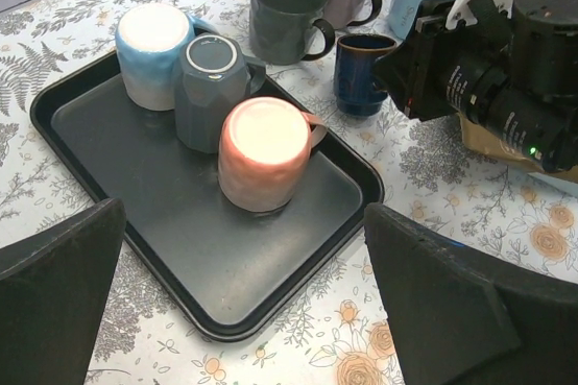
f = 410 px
Q: Hey, is the navy mug at (358, 50) within 20cm of your fingertips right now? Answer yes or no.
A: No.
Q: The gripper needs to line up with the blue mug at (154, 31); what side-to-side move does that take (cm)?
A: Left 9.5cm.
Q: The blue mug at (154, 31): still ahead of the fingertips after they advance 41cm in the direction they face? Answer yes or no.
A: No.
